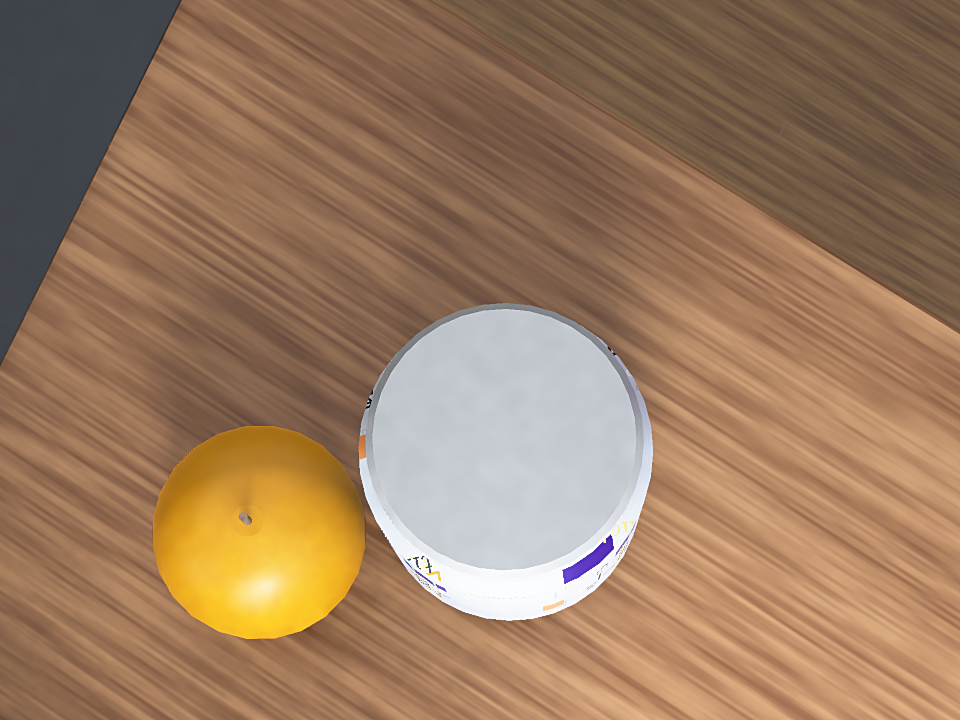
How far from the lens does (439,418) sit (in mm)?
622

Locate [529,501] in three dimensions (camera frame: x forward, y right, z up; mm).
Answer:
(618, 13, -36)

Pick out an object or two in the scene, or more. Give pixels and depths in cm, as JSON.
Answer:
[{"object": "jar", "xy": [506, 460], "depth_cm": 62.0}]

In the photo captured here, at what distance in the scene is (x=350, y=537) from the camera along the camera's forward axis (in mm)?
686

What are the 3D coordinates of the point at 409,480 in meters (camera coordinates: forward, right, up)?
(0.619, -0.018, -0.031)

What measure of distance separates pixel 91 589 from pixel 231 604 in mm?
69

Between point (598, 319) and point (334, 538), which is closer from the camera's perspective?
point (334, 538)

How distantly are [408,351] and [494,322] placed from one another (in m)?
0.024

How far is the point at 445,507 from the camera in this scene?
618mm

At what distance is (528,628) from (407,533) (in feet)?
0.376

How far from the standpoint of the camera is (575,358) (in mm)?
624

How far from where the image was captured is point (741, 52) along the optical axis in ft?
4.930

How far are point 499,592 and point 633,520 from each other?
0.132 feet

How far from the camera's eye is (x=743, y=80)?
4.919 ft

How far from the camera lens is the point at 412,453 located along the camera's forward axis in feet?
2.036

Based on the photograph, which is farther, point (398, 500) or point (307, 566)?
point (307, 566)

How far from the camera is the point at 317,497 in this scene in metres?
0.679

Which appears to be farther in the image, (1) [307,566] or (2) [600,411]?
(1) [307,566]
